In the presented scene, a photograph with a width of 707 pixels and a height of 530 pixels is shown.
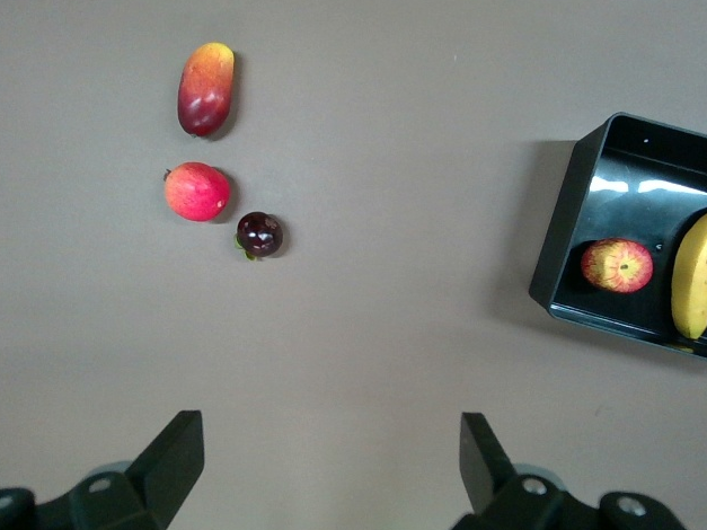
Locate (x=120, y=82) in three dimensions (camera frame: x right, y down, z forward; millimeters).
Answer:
(-327, -255, 614)

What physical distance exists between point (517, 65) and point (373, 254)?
0.315m

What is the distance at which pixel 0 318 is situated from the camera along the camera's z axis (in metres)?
0.656

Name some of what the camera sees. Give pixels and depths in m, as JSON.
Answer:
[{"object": "box wall", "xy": [564, 237], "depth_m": 0.522}, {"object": "banana", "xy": [692, 277], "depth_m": 0.543}, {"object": "apple", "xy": [617, 265], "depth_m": 0.527}]

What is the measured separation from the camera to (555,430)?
2.020ft

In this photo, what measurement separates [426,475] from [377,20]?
642 millimetres

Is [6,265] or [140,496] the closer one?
[140,496]

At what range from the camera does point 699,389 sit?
59.8 cm

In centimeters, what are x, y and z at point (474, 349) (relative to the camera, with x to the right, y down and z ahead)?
(17.1, 11.9, 61.4)

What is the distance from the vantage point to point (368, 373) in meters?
0.627

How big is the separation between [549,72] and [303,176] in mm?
356

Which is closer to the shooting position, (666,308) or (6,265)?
(666,308)

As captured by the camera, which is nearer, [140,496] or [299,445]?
[140,496]

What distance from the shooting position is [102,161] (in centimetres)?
62.5

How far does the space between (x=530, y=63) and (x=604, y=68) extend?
9.7 centimetres

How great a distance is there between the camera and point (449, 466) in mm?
631

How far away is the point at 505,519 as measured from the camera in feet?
0.286

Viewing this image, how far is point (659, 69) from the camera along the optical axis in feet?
1.855
